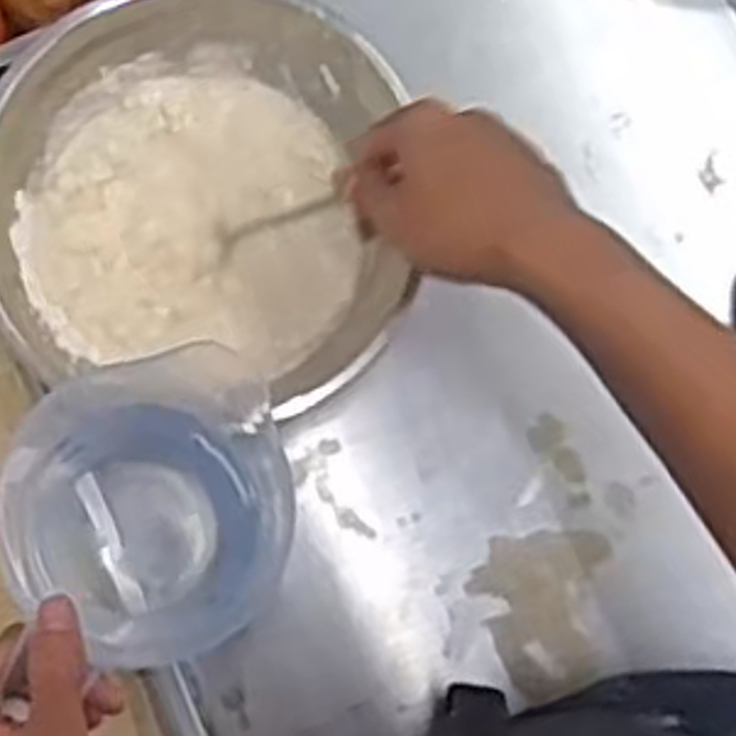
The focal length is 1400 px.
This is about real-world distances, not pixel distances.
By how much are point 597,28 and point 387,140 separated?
8.73 inches

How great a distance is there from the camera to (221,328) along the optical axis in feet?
2.415

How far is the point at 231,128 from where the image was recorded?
76.3cm

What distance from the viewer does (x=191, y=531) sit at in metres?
0.680

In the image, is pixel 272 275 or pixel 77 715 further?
pixel 272 275

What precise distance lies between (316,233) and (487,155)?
177 millimetres

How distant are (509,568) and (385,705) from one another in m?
0.095

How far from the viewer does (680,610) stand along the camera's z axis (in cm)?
75.1

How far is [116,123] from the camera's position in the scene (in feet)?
2.473

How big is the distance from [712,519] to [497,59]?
0.362 meters

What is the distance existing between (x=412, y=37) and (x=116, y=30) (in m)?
0.191

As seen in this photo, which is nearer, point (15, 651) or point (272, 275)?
point (15, 651)

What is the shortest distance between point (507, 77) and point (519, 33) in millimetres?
26

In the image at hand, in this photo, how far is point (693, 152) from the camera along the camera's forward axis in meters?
0.796

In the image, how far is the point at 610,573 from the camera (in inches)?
29.70

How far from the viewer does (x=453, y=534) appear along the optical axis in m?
0.753

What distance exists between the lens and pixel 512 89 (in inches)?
31.76

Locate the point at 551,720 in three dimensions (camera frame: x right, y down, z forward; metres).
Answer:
(0.072, 0.139, 0.591)

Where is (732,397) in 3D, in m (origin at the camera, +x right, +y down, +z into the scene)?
(0.132, 0.009, 0.533)

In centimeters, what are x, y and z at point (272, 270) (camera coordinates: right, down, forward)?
(-5.1, -5.2, 73.8)
